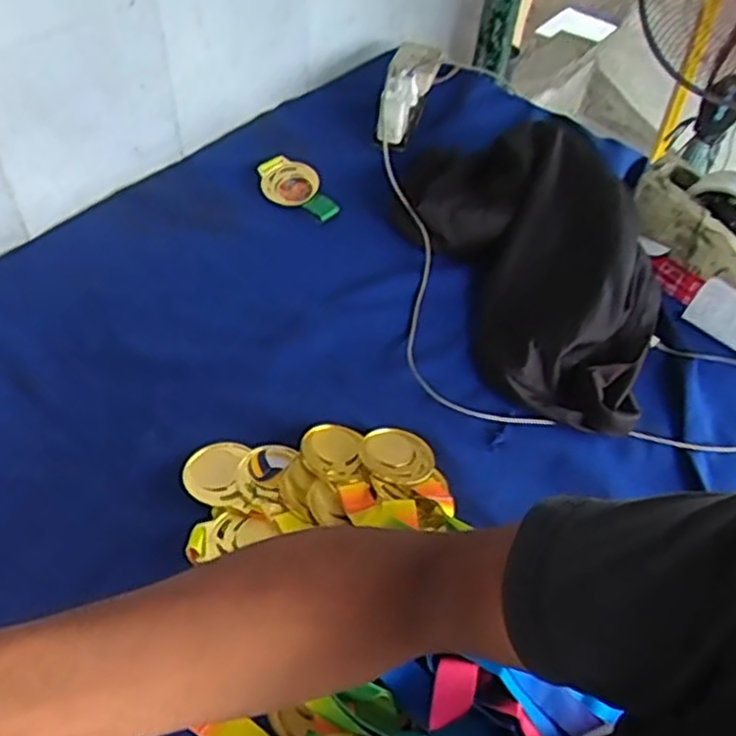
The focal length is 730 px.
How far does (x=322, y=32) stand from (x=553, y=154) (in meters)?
0.37

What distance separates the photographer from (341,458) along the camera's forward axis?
60.2cm

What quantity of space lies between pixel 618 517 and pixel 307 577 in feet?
0.47

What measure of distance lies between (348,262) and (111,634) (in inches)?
19.93

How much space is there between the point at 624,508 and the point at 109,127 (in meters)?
0.65

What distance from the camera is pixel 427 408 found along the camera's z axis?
2.110 ft

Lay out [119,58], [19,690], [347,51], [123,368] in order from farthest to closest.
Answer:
[347,51] > [119,58] > [123,368] > [19,690]

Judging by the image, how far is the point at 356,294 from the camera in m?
0.71

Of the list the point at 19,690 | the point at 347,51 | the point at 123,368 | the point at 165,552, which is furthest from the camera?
the point at 347,51

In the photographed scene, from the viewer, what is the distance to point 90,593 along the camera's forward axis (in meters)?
0.52

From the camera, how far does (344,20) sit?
92.9 centimetres

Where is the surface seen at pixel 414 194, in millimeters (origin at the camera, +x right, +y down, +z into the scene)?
(48, -178, 750)

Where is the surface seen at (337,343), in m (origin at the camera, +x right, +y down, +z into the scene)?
(-0.029, -0.022, 0.675)

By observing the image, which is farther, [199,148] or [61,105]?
[199,148]

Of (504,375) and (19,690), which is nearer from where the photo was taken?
(19,690)

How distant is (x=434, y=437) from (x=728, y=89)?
0.78 m

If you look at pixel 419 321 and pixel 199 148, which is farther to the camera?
pixel 199 148

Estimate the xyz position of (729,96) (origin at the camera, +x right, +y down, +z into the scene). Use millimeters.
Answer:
(530, -397, 1069)

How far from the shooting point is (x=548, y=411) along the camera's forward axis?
0.64m

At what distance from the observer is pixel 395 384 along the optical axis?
2.167 ft

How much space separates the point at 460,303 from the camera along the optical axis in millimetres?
725

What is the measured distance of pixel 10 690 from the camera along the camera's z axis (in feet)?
0.82

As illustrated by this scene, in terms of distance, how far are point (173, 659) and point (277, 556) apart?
6.8 cm
